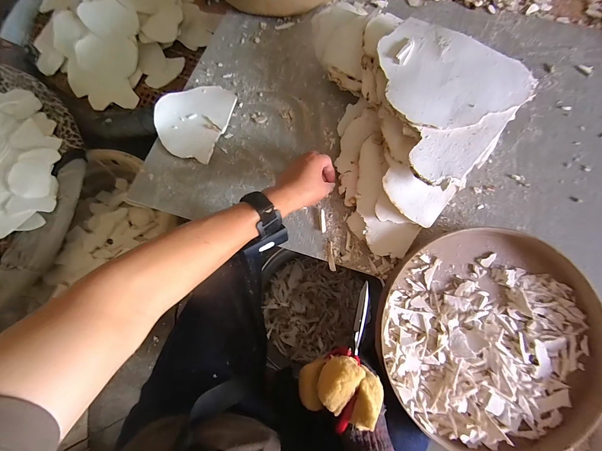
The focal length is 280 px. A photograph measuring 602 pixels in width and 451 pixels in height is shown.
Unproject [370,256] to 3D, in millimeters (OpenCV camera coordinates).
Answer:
(109, 49, 434)

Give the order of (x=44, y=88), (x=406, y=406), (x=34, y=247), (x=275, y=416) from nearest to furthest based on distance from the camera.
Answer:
(x=406, y=406) → (x=275, y=416) → (x=34, y=247) → (x=44, y=88)

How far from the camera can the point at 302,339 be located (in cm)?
65.9

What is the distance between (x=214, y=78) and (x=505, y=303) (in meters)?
0.629

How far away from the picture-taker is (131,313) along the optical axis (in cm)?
23.8

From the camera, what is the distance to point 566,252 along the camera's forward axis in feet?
1.413

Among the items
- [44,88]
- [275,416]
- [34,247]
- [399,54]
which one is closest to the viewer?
[399,54]

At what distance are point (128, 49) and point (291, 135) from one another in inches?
26.96

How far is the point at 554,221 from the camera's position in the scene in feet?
1.479

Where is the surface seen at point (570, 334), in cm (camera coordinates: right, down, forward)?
(38.8, 15.8, 39.9)

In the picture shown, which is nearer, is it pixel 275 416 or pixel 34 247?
pixel 275 416

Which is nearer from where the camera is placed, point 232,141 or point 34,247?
point 232,141

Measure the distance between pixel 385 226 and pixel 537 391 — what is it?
0.299 meters

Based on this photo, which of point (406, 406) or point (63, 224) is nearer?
point (406, 406)

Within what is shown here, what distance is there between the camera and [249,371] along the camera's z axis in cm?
43.4

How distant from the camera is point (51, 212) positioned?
0.733 m

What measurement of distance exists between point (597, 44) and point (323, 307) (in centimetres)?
76.7

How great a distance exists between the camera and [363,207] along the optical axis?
1.419ft

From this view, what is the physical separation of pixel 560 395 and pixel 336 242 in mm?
370

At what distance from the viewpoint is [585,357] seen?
385 millimetres

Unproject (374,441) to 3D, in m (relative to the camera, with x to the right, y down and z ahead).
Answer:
(0.087, 0.257, 0.329)

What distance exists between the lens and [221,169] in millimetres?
477

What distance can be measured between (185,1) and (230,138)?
0.701m
